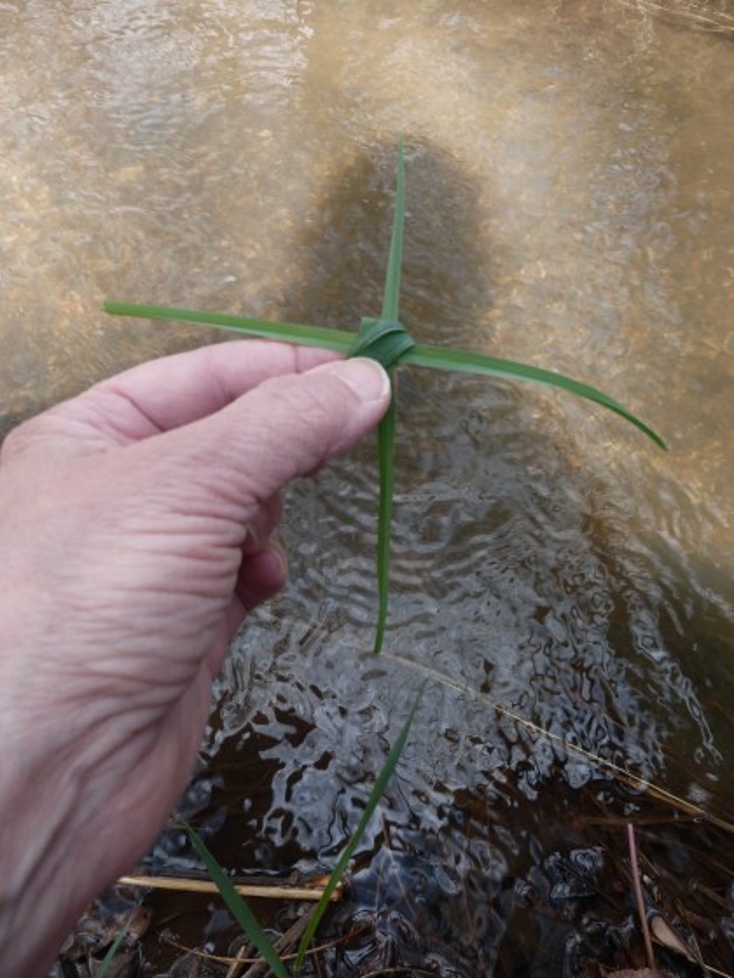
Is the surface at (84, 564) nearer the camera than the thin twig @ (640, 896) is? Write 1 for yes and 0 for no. 1
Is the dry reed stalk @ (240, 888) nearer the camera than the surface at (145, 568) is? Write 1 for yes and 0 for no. 0
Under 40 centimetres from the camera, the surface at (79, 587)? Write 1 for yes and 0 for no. 0
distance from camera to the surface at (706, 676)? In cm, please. Maybe 95.9 centimetres.
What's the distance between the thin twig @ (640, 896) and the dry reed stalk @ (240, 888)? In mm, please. 266 millimetres
